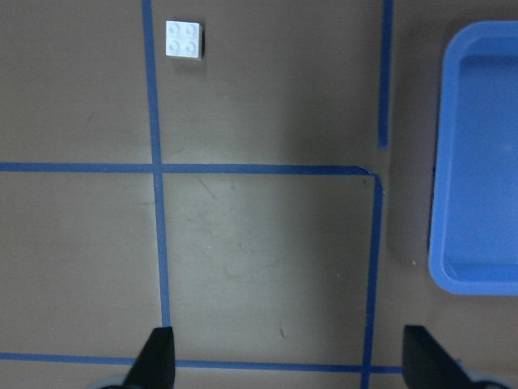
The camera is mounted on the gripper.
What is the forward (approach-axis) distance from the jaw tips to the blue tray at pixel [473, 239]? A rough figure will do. About 26 centimetres
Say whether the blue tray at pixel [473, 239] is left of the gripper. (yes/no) No
